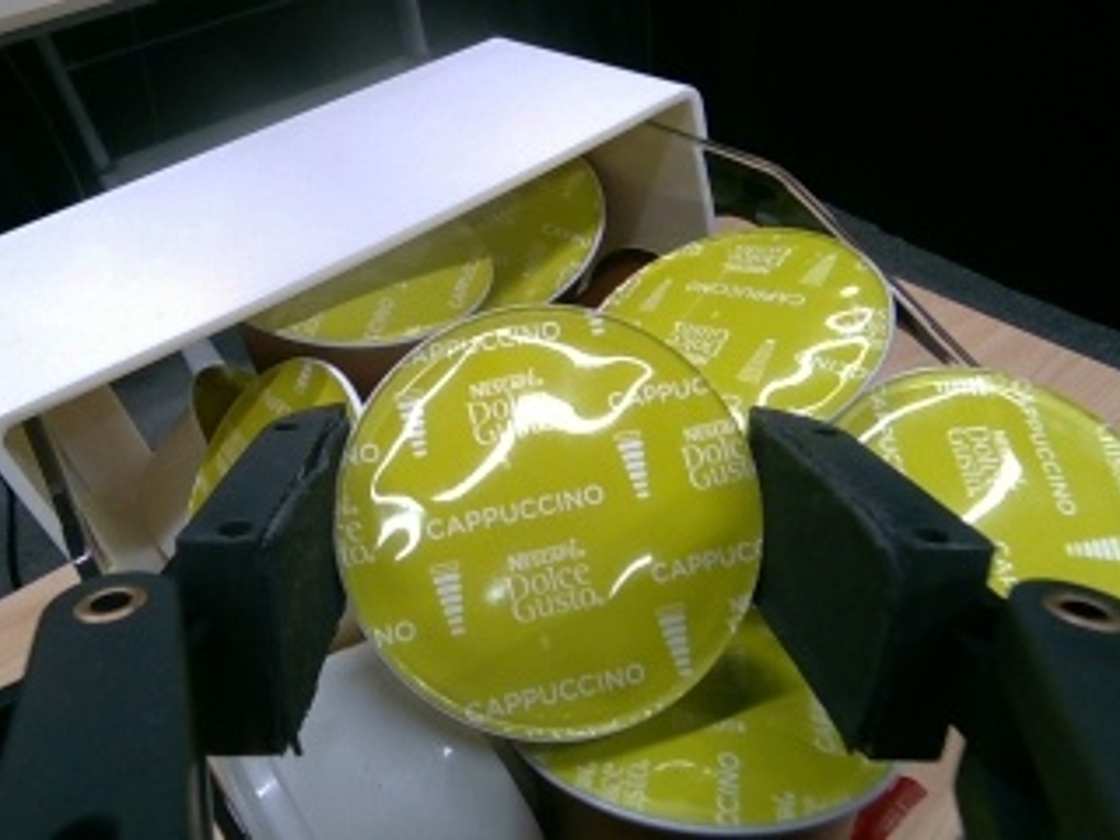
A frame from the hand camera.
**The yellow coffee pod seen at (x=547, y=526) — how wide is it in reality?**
The true width of the yellow coffee pod seen at (x=547, y=526) is 46 millimeters.

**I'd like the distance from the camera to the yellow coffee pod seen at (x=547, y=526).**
The picture puts the yellow coffee pod seen at (x=547, y=526) at a depth of 79 millimeters.

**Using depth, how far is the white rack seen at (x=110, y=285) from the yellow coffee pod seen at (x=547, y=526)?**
Going straight from the white rack seen at (x=110, y=285) to the yellow coffee pod seen at (x=547, y=526) covers 88 millimeters.

